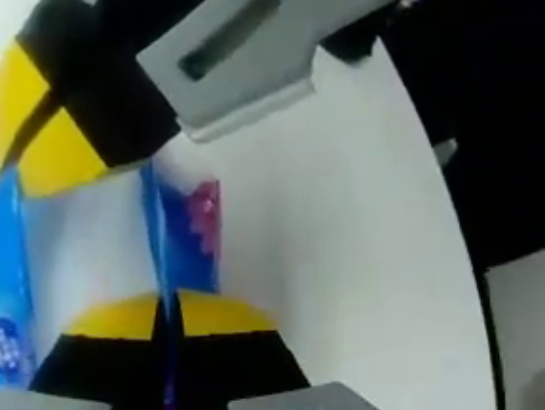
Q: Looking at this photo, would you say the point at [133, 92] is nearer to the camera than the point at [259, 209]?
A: Yes
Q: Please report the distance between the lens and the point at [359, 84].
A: 363 millimeters
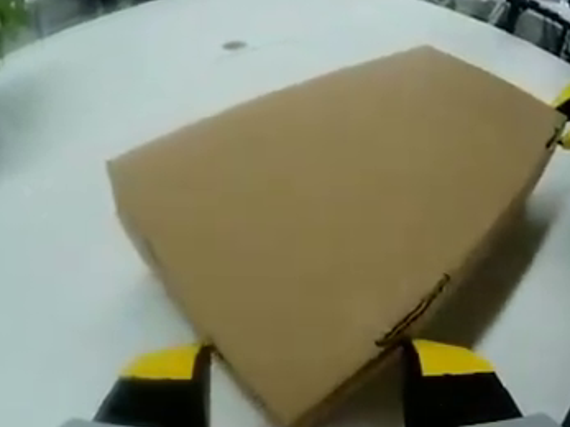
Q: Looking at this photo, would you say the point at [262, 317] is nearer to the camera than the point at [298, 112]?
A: Yes
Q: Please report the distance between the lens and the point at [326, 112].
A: 185 millimeters
